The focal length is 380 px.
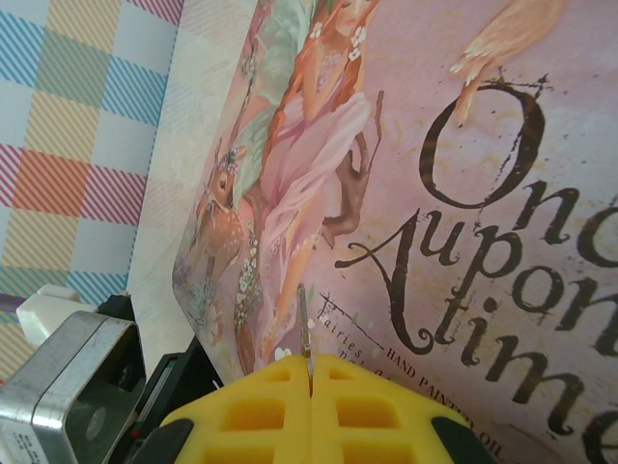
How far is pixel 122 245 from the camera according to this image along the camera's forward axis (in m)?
0.649

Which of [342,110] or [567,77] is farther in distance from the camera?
[342,110]

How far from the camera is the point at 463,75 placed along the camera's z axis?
88 millimetres

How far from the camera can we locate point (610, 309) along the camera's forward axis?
0.201 ft

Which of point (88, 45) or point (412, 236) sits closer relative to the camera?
point (412, 236)

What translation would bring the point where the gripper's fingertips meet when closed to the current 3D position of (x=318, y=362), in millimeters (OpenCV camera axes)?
(2, -6, -8)

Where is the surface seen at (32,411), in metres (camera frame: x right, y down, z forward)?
(-0.079, 0.051, 0.109)

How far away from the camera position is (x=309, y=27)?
13.8 cm

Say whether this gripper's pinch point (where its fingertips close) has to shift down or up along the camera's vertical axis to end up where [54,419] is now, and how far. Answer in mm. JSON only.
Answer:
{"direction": "down", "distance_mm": 19}

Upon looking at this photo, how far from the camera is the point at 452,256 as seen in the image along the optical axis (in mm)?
84

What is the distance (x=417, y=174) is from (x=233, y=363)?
100mm

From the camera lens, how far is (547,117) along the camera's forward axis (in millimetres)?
73

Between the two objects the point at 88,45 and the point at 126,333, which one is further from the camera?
the point at 88,45

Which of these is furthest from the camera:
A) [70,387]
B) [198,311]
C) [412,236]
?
[198,311]

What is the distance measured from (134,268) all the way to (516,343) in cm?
58.5

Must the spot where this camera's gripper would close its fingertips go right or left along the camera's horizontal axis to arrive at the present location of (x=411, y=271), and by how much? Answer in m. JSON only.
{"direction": "right", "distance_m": 0.024}

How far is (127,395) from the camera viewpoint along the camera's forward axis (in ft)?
0.487

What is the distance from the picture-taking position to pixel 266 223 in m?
0.137

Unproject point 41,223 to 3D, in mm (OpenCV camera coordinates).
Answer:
(-402, -15, 574)

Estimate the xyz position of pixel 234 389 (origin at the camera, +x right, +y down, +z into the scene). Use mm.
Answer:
(-14, 31, 74)

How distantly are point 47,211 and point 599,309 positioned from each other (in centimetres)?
68.0

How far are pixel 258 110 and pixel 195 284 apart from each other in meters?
0.088

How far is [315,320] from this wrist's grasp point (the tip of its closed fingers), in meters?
0.021

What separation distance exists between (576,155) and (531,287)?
0.025 m

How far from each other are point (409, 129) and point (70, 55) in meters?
0.648

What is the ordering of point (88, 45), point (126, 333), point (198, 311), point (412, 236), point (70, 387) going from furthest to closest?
point (88, 45) > point (198, 311) > point (126, 333) > point (70, 387) > point (412, 236)

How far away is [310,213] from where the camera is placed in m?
0.119
